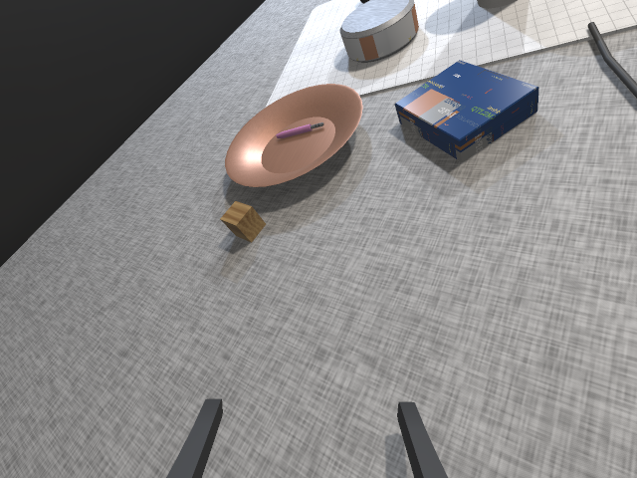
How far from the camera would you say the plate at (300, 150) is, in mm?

Approximately 342 mm.

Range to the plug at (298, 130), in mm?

Approximately 355 mm.

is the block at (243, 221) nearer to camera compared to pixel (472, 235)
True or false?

False.

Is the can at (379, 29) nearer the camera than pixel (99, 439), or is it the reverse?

Pixel (99, 439).

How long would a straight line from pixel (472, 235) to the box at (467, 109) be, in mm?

Approximately 102 mm.

